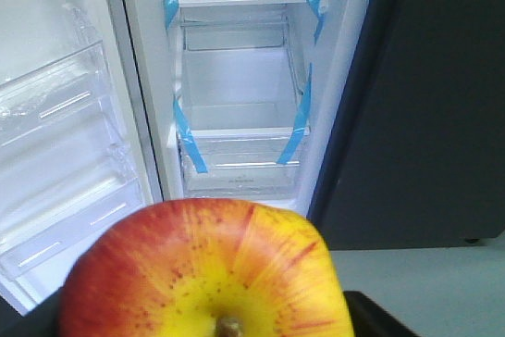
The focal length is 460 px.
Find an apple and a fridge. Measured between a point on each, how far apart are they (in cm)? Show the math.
Apple: at (206, 330), depth ≈ 9.5 cm
Fridge: at (154, 85), depth ≈ 81.1 cm
Gap across the image ≈ 26.3 cm
Depth gap = 81.1 - 9.5 = 71.6 cm
Distance = sqrt(gap across the image^2 + depth gap^2) = sqrt(26.3^2 + 71.6^2) = 76.3 cm
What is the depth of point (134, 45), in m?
0.701
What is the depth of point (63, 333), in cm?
9.3
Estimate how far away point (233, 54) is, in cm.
120.4
